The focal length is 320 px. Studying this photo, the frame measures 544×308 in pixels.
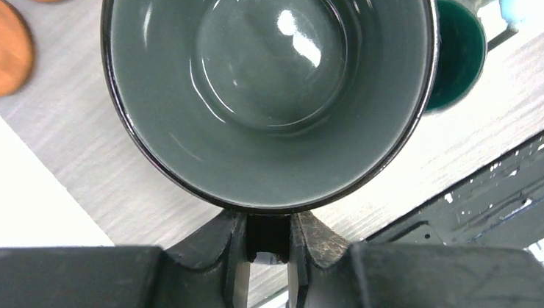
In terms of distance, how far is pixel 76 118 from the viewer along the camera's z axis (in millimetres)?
363

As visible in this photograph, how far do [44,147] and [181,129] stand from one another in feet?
1.12

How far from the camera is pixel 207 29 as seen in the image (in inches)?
5.51

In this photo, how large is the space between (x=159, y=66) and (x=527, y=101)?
363 mm

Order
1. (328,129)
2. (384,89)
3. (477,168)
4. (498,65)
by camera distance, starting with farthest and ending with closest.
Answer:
(477,168) → (498,65) → (328,129) → (384,89)

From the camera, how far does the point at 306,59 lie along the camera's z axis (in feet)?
0.48

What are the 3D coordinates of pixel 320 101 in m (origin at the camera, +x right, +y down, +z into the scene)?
(0.023, -0.025, 0.151)

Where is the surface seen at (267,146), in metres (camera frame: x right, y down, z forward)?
(-0.002, -0.003, 0.145)

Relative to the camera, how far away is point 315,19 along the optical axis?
5.46 inches

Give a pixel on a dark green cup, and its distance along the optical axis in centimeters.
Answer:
(270, 89), 15.2 centimeters

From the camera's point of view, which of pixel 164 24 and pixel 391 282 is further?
pixel 164 24

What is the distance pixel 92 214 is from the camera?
15.38 inches

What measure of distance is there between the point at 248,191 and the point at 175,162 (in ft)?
0.09

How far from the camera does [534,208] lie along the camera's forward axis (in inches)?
13.45

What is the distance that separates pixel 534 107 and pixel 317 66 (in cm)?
30.4

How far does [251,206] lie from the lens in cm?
11.1

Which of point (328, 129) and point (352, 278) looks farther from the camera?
point (328, 129)

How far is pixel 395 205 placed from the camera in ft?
1.17
